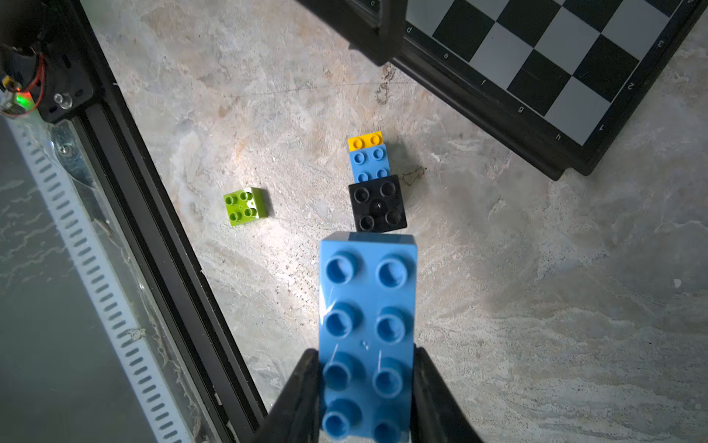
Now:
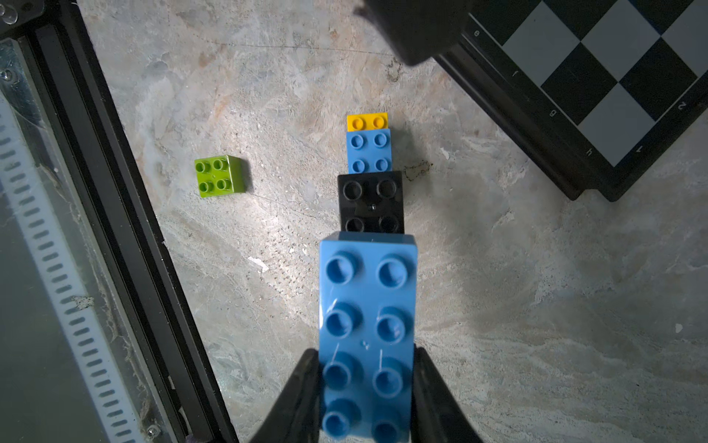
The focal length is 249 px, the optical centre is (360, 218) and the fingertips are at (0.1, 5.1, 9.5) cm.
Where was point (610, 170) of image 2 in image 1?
[580, 149]
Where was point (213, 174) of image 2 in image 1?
[240, 205]
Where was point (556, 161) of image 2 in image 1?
[533, 148]
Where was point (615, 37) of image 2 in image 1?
[562, 41]
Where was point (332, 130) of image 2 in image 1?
[336, 152]
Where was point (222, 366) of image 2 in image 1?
[262, 377]
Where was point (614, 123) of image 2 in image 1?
[575, 110]
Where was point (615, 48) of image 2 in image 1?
[564, 49]
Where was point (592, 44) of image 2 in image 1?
[543, 49]
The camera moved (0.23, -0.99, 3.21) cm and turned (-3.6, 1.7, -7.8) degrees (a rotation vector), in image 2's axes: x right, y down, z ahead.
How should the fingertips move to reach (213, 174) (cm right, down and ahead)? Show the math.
Same point in image 1: (240, 205)
Lens distortion: small
With the camera's turn undone = (240, 205) rotated by (3.6, -1.7, 7.8) degrees = (234, 172)
Disparity in x = 234 − 213 = 21 px
Pixels from centre = 234 − 360 = -126 px
Depth = (focal length × move right − pixels from centre × move ahead) ÷ disparity = (249 × 0.23 − (-126) × 3.21) ÷ 21 = (57.27 − (-404.46)) ÷ 21 = 461.73 ÷ 21 = 22.0 cm
Right of the camera ≈ -13.0 cm
Down from the camera ≈ -3.6 cm
Offset = (right, down, depth) − fingertips = (-13.0, -3.6, 22.0) − (0.1, 5.1, 9.5) = (-13.1, -8.7, 12.5) cm
Is that point where the fingertips would close? no
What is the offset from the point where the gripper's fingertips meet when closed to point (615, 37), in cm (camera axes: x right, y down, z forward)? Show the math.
Same point in image 1: (562, 41)
Lens distortion: small, but non-square pixels can throw off triangulation
Estimated depth ≈ 18.2 cm
Right of the camera ≈ 18.7 cm
Down from the camera ≈ -12.4 cm
Offset = (right, down, depth) − fingertips = (18.7, -12.4, 18.2) − (0.1, 5.1, 9.5) = (18.6, -17.5, 8.7) cm
Is that point where the fingertips would close? no
